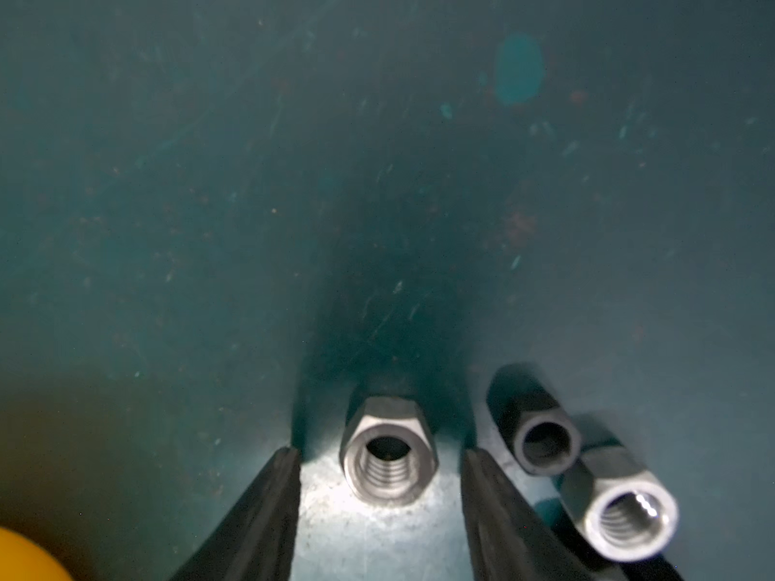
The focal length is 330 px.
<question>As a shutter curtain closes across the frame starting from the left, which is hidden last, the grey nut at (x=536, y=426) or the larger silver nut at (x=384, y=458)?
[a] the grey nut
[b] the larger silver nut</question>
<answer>a</answer>
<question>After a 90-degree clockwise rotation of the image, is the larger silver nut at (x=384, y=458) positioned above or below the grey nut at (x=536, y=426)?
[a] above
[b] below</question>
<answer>a</answer>
